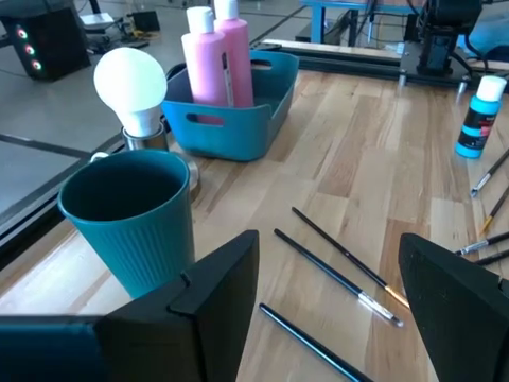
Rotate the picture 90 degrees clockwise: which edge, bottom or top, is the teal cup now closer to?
top
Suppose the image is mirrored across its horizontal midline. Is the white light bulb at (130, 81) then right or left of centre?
left
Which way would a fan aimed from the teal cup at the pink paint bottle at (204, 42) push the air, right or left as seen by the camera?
right
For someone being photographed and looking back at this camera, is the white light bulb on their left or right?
right
